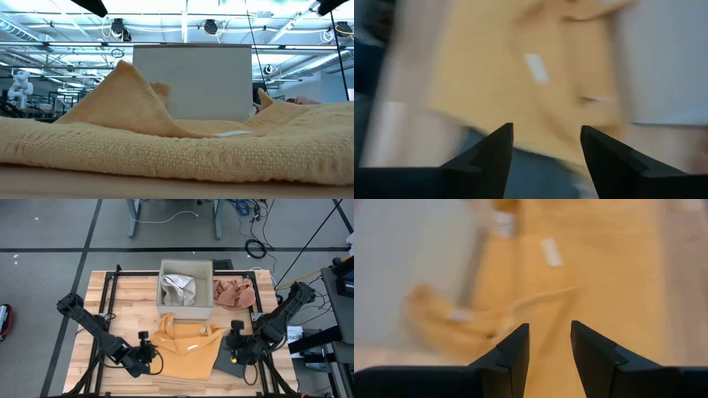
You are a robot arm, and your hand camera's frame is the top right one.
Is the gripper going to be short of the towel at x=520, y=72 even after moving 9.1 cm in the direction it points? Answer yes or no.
Yes.

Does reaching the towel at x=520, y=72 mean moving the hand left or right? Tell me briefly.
The lateral correction needed for the towel at x=520, y=72 is to the left.

